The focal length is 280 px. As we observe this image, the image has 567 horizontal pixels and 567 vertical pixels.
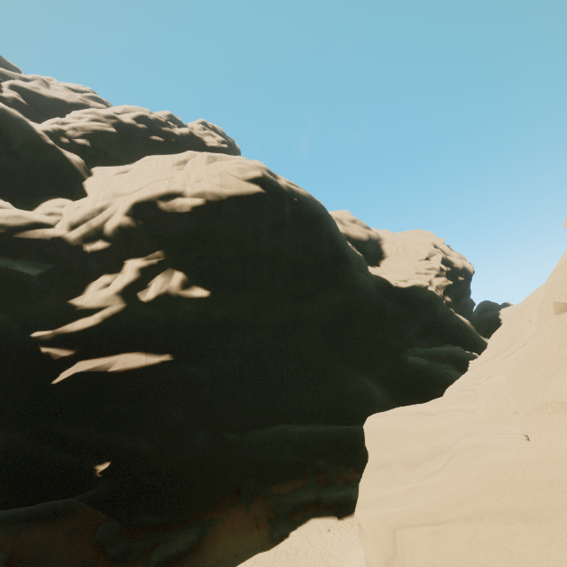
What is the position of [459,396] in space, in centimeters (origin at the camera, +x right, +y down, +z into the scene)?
(630, 404, 1015)

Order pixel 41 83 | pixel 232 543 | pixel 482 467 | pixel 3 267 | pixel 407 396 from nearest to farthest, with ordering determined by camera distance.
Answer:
1. pixel 482 467
2. pixel 232 543
3. pixel 3 267
4. pixel 407 396
5. pixel 41 83

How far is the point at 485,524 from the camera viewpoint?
4.10 m

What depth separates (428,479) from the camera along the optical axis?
665cm

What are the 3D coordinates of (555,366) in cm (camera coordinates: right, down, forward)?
(465, 142, 485)

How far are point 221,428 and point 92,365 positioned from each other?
36.9 ft

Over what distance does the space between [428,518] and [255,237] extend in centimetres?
2886

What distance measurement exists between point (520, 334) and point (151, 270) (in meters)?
26.2

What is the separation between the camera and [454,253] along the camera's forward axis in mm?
74500

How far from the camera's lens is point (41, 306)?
23.3 m

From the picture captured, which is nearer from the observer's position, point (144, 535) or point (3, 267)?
point (144, 535)

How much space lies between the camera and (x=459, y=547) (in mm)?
4152

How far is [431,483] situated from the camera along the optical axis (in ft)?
21.0

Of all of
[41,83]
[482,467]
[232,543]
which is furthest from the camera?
[41,83]

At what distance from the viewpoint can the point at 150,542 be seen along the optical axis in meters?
19.9

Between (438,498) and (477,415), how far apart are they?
378cm

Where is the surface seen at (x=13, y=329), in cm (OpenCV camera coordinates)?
(-1940, 328, 2039)

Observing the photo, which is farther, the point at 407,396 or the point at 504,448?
the point at 407,396

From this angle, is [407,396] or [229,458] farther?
[407,396]

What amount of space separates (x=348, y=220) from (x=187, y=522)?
68.2m

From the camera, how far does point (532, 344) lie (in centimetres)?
548

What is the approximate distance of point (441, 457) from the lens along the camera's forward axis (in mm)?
7117

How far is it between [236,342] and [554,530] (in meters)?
24.4
